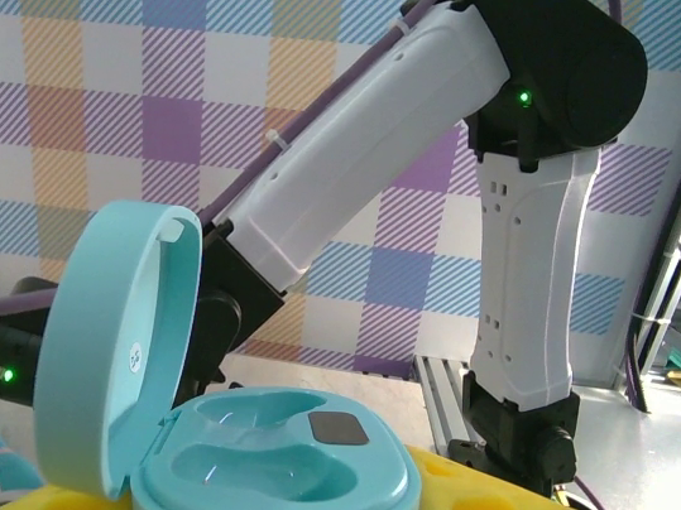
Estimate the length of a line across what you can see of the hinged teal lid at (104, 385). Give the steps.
Physical span ≈ 4.2 cm
Edges: (79, 489), (149, 203)
Apparent span = √((149 - 79)² + (489 - 203)²) = 294 px
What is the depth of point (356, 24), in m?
0.629
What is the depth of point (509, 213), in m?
0.331
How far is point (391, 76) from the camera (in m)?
0.261
